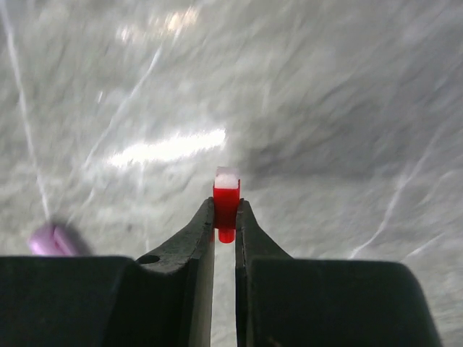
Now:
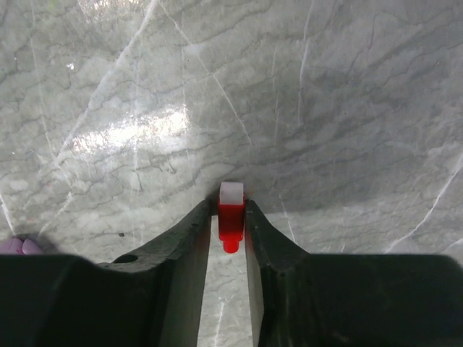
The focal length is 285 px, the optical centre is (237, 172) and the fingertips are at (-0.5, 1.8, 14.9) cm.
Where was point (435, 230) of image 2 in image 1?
[391, 239]
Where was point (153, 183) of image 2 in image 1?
[155, 186]
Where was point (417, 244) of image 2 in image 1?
[377, 252]
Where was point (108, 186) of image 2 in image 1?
[121, 186]
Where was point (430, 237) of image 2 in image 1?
[387, 246]
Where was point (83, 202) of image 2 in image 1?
[102, 198]
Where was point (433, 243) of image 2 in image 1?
[391, 251]
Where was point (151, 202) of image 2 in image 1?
[153, 201]
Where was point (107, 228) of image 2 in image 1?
[119, 221]
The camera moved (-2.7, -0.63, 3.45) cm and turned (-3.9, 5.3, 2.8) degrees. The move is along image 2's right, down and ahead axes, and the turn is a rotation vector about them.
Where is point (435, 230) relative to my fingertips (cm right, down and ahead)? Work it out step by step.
Same point in image 1: (391, 239)
Lens distortion: small
With the camera's turn undone = (391, 239) rotated by (3.9, -5.3, -2.8) degrees = (359, 210)
Shift in x = 359 - 435 = -76 px
Pixels from centre = 359 - 237 = 122 px
Depth = (focal length * move right - pixels from centre * move ahead) / shift = (285 * (-2.7) - 122 * 3.45) / (-76) = (-769.5 - 420.9) / (-76) = -1190.4 / (-76) = 15.7 cm
Right of the camera ≈ 11.1 cm
Down from the camera ≈ 3.2 cm
Offset = (right, down, depth) - fingertips = (11.1, 3.2, 15.7) - (-0.5, 1.8, 14.9) = (11.6, 1.4, 0.8) cm
Between the fingers? no
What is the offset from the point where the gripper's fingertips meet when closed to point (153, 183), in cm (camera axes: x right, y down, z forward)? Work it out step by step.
Same point in image 1: (155, 186)
Lens distortion: small
With the camera's turn undone = (155, 186) rotated by (3.9, -5.3, -2.8) degrees = (126, 171)
Shift in x = 126 - 153 = -27 px
Pixels from centre = 126 - 237 = -111 px
Depth = (focal length * move right - pixels from centre * move ahead) / shift = (285 * (-2.7) - (-111) * 3.45) / (-27) = (-769.5 - (-382.95)) / (-27) = -386.55 / (-27) = 14.3 cm
Right of the camera = (x - centre x) * depth / focal length = (153 - 237) * 14.3 / 285 = -4.2 cm
Down from the camera = (y - centre y) * depth / focal length = (183 - 172) * 14.3 / 285 = 0.6 cm
Offset = (right, down, depth) - fingertips = (-4.2, 0.6, 14.3) - (-0.5, 1.8, 14.9) = (-3.7, -1.2, -0.6) cm
Between the fingers? maybe
